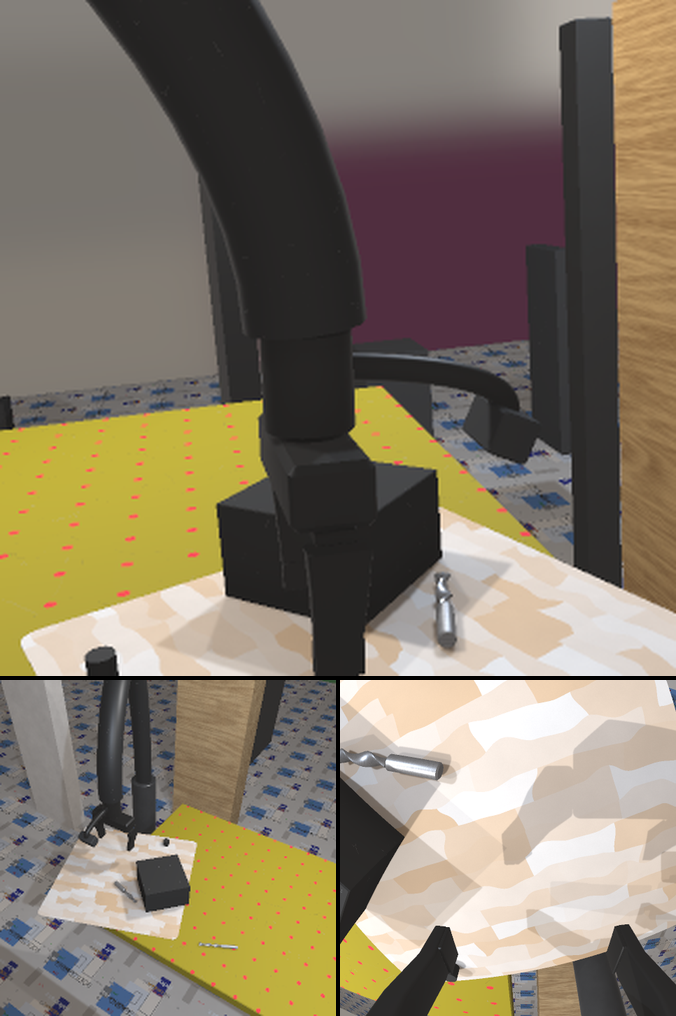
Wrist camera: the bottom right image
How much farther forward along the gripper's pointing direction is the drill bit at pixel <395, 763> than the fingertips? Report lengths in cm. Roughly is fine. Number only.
4
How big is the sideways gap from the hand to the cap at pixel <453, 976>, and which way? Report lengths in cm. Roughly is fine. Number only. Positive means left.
+8
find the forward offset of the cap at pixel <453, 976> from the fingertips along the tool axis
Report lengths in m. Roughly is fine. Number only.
0.05
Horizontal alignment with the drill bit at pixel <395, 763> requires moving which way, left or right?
left
